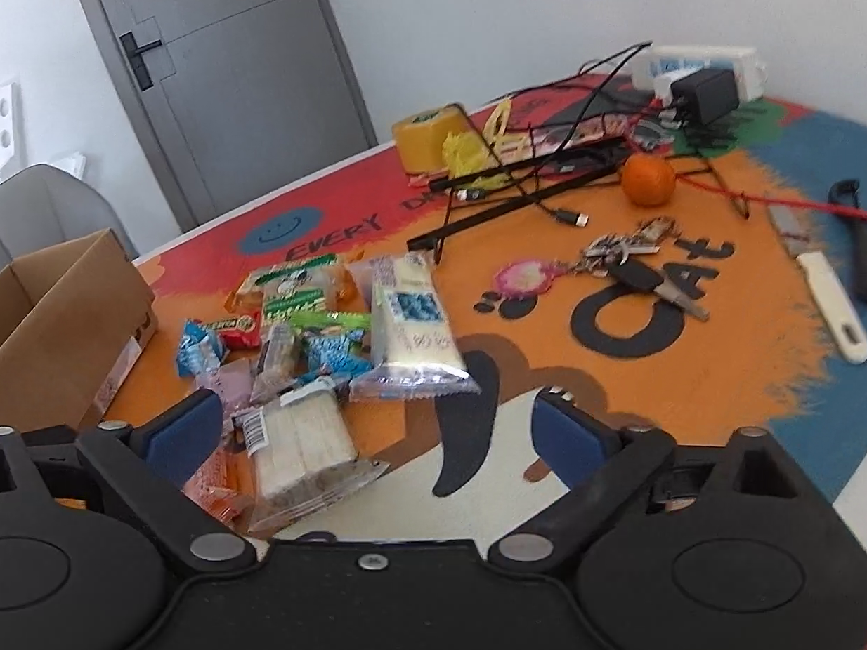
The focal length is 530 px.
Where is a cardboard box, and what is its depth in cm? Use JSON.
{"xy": [48, 340], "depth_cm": 30.0}
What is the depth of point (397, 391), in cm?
25.8
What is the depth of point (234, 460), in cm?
26.0
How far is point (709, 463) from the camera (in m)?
0.074
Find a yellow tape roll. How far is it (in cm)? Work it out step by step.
Position in the image: (419, 137)
Opposite edges: (398, 151), (467, 130)
Size in pixels = √((467 − 398)² + (151 − 130)²) = 72 px
Real size ≈ 7.5 cm
Depth = focal length × real size / size in pixels = 530 × 7.5 / 72 = 55.2 cm
